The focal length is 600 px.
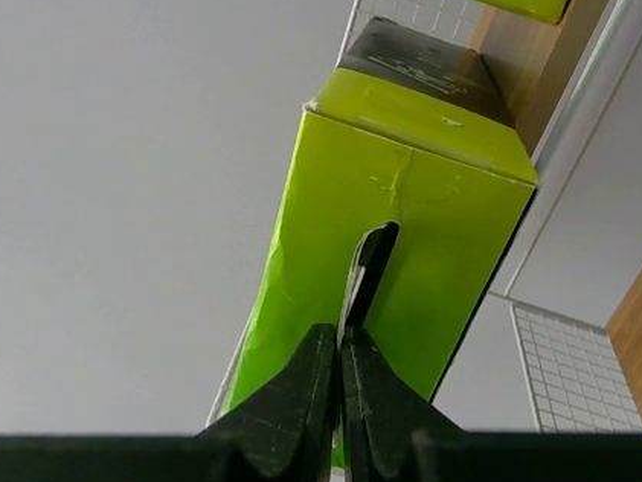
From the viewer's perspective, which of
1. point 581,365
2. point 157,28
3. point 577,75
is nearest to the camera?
point 577,75

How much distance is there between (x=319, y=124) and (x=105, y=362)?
52.4cm

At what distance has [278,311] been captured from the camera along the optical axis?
147mm

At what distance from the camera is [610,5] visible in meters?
0.159

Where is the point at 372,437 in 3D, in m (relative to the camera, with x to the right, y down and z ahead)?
(0.007, 0.026, 0.078)

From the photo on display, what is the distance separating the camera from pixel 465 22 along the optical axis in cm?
34.8

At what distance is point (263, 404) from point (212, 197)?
1.336ft

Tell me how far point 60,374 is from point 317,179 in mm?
556

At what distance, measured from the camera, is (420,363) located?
0.147 meters

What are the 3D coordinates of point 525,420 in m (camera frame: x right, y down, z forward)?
(0.193, 0.170, 0.557)

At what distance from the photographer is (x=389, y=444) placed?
7.5cm

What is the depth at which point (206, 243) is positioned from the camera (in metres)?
0.509

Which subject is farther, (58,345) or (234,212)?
(58,345)

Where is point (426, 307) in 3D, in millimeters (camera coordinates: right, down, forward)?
(25, 16, 142)

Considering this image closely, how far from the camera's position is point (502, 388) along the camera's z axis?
21.27 inches

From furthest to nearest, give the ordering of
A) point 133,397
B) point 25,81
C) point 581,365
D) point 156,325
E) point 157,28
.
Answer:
point 133,397 → point 156,325 → point 25,81 → point 157,28 → point 581,365

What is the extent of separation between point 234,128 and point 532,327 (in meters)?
0.259

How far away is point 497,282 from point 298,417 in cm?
35.9

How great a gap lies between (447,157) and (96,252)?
45.6 cm

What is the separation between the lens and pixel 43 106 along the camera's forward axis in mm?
468

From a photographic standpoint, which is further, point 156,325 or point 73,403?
point 73,403

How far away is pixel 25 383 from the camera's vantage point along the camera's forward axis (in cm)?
61.4

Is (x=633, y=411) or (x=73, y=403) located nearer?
(x=633, y=411)
